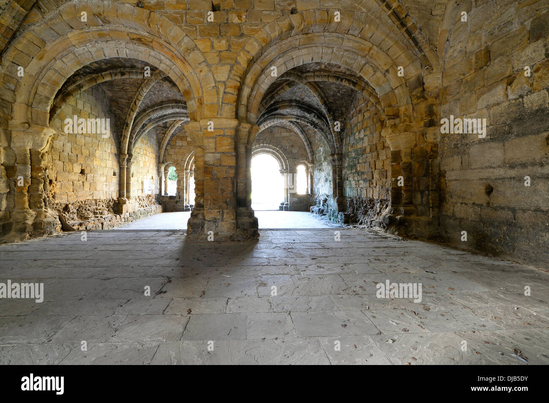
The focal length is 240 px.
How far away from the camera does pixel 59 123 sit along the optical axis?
5.74m

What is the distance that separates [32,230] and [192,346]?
492 cm

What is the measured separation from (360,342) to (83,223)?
712 cm

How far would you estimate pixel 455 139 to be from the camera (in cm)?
376

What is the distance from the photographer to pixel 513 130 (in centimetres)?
294

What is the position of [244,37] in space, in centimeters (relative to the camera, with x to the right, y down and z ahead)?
(-49, -268, 400)

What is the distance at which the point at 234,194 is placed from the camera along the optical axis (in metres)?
4.16

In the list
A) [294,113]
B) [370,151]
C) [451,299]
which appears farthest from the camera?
[294,113]

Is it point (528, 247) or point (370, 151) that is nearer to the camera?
point (528, 247)

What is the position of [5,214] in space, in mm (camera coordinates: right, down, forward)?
(-4600, 224, 4184)

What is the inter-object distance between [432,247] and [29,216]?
6790 millimetres

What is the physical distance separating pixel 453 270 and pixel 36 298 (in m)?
3.83

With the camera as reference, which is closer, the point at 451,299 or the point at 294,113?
the point at 451,299

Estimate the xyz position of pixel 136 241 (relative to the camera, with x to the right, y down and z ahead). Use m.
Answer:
(-2.28, 0.66, 4.03)

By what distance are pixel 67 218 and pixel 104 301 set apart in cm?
533

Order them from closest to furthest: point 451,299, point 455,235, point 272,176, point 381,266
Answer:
point 451,299 → point 381,266 → point 455,235 → point 272,176

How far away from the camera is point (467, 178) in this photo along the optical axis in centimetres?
358

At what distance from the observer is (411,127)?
14.2ft

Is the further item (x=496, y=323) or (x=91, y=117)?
(x=91, y=117)

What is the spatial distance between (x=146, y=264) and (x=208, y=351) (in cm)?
189

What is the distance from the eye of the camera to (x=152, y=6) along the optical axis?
3939 mm

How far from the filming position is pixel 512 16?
298 cm

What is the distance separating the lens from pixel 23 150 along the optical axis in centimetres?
441
